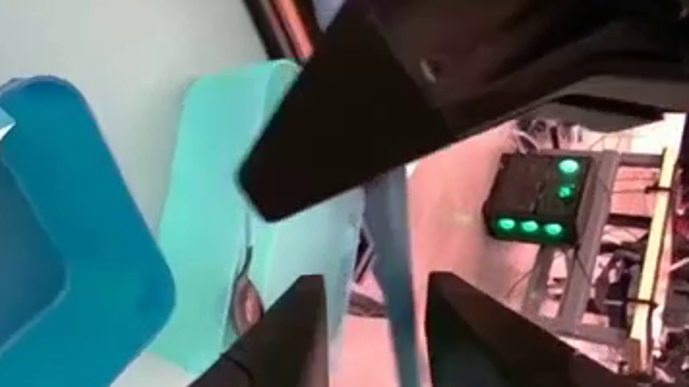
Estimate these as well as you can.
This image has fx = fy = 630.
Which one is deeper in the image, the spot at pixel (540, 155) or the spot at pixel (70, 16)?
Answer:
The spot at pixel (540, 155)
the depth at the spot at pixel (57, 88)?
Answer:
236 millimetres
Guess how far the spot at pixel (22, 28) is from the lens.
Answer:
284 millimetres
What's the distance to the spot at pixel (239, 128) from the camera position?
Answer:
334 millimetres
Which has the larger distance to the camera, the spot at pixel (258, 297) or the spot at pixel (376, 386)?
Answer:
The spot at pixel (376, 386)
